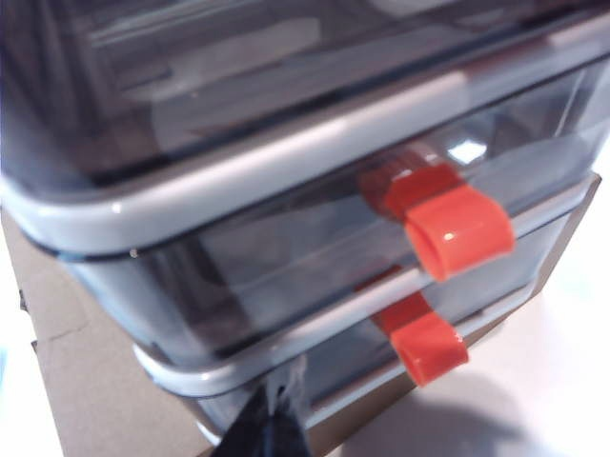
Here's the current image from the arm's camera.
Q1. Between the surface at (81, 388) and the surface at (422, 427), which is nearer the lens? Tell me briefly.
A1. The surface at (81, 388) is closer.

Q2. how far away is the surface at (146, 417) from the camera in this shot
Measure in inches. Tell me briefly.
A2. The depth is 5.6 inches.

Q3. Distance of the surface at (146, 417) relative to the surface at (573, 357), in inches? Tell me briefly.
A3. My estimate is 8.4 inches.

Q4. The surface at (20, 386) is less than 13 inches from camera, true? Yes or no?
A4. Yes

Q5. In three-dimensional space, how far apart are the surface at (20, 386) and the surface at (81, 388), in inches? Tell me briefly.
A5. 5.4 inches

Q6. Depth to the surface at (573, 357), please. Measure in inches. Tell me briefly.
A6. 9.2 inches, roughly.

Q7. How much distance separates the camera from the surface at (431, 435), in inches? Tell me briefly.
A7. It's about 8.4 inches away.

